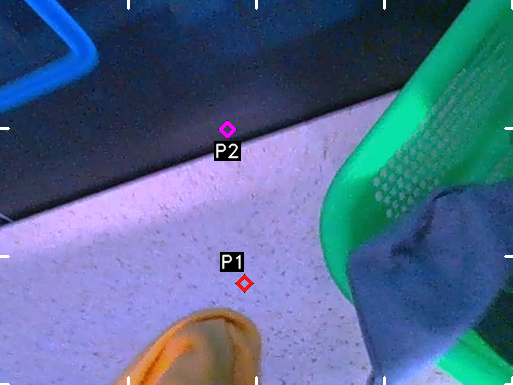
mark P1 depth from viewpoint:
407 millimeters.
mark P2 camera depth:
453 millimeters.
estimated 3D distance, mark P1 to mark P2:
140 millimeters.
